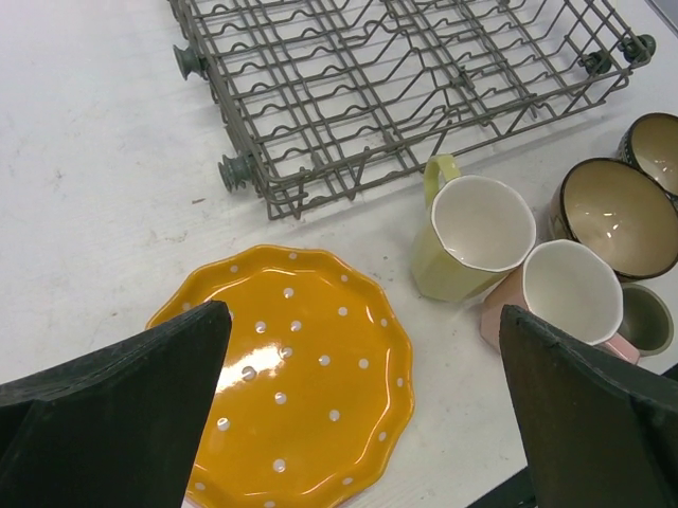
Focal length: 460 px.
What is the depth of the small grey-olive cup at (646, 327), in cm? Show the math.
Physical size ~ 6.0 cm
Edge pixels: (644, 355), (649, 289)
Size in the image = sqrt((649 - 644)**2 + (355 - 289)**2) = 66 px
Distance from the camera = focal length * physical size / size in the image = 460 * 6.0 / 66 = 41.8 cm
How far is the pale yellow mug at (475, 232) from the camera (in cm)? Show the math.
Physical size ~ 8.6 cm
Edge pixels: (422, 223), (534, 242)
Size in the image = sqrt((534 - 422)**2 + (242 - 223)**2) = 114 px
Distance from the camera = focal length * physical size / size in the image = 460 * 8.6 / 114 = 34.7 cm
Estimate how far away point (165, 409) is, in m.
0.107
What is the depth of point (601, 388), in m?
0.081
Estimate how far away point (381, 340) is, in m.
0.364
